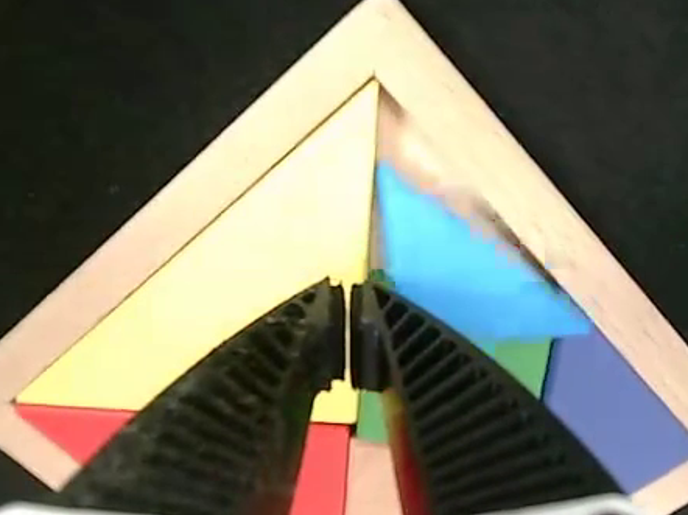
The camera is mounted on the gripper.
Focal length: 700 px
camera-to-spot at pixel (140,444) distance: 9.4 cm
sensor-to-spot at pixel (421,316) distance: 11.8 cm
depth at the spot at pixel (531,285): 13.4 cm
estimated depth of the spot at pixel (151,352): 14.3 cm
